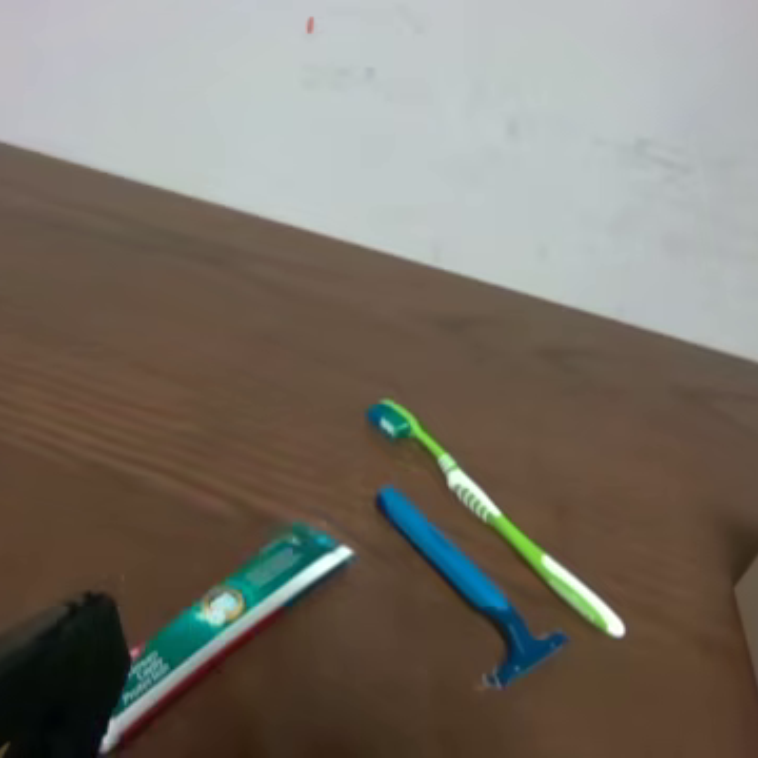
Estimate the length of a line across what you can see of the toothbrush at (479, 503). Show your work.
Actual size ≈ 18.1 cm
Endpoints: (376, 404), (617, 637)
Apparent size = √((617 - 376)² + (637 - 404)²) = 335 px
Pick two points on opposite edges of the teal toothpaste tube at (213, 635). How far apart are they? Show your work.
Actual size ≈ 2.1 cm
Endpoints: (191, 607), (226, 652)
Apparent size = √((226 - 191)² + (652 - 607)²) = 57 px
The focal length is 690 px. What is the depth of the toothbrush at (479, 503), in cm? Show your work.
Depth = focal length × actual size / apparent size = 690 × 18.1 / 335 = 37.3 cm
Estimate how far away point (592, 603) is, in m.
0.318
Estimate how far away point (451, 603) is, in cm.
31.0
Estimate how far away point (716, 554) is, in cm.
38.3
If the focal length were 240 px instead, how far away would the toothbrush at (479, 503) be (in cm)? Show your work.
Depth = focal length × actual size / apparent size = 240 × 18.1 / 335 = 13.0 cm
